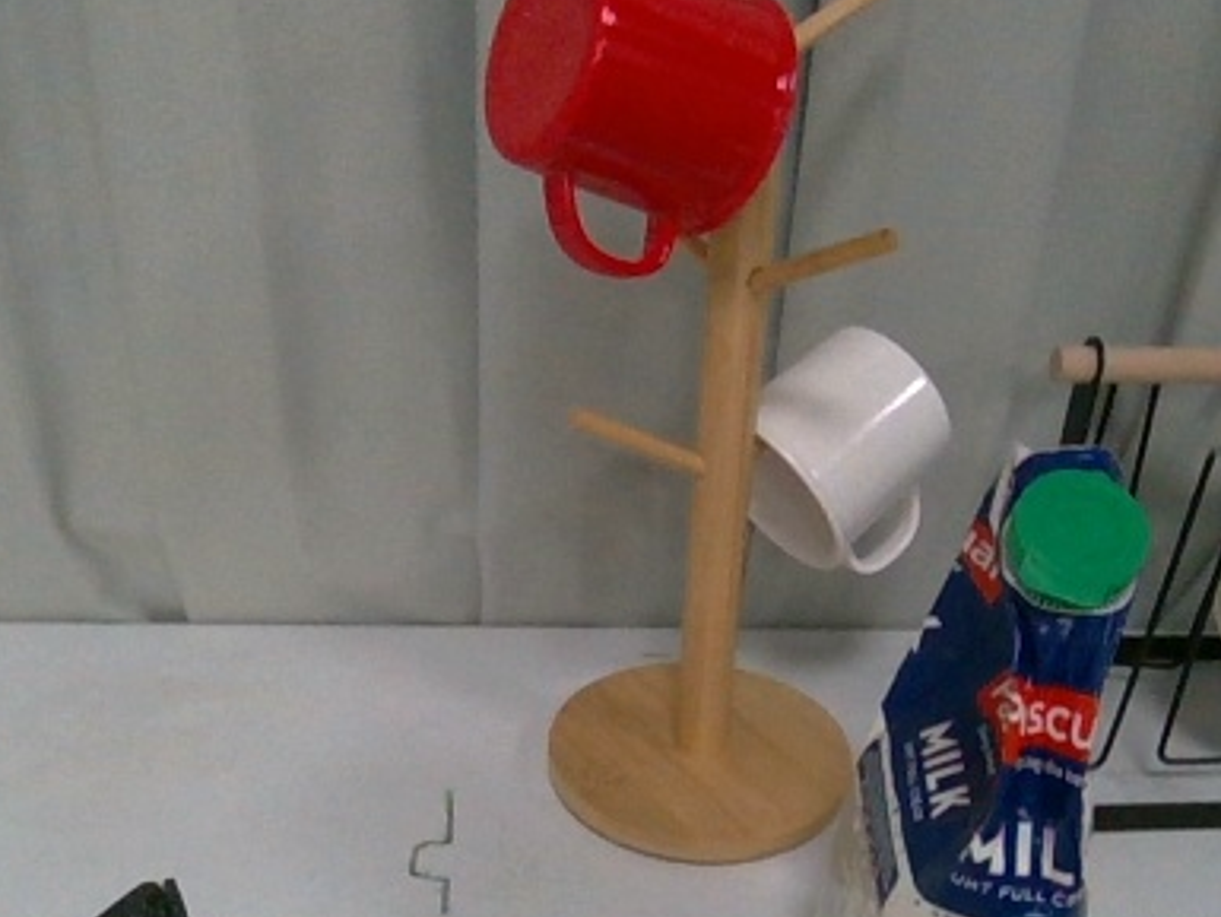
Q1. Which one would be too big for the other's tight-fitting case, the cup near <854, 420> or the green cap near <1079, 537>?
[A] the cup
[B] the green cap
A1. [A] the cup

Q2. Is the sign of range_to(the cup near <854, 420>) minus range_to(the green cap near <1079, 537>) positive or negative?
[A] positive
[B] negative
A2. [A] positive

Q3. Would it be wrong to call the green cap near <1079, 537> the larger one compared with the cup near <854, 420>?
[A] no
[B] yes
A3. [B] yes

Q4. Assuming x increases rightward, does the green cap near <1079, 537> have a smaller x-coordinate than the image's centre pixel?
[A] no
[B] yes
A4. [A] no

